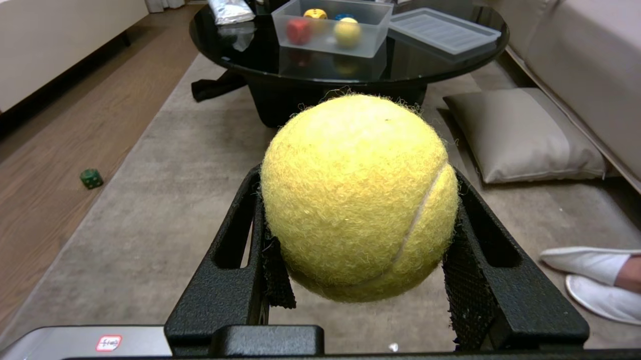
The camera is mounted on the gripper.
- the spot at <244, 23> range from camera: 36 in
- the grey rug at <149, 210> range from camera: 38 in
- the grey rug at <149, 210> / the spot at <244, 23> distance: 24 in
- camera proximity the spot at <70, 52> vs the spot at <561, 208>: the spot at <561, 208>
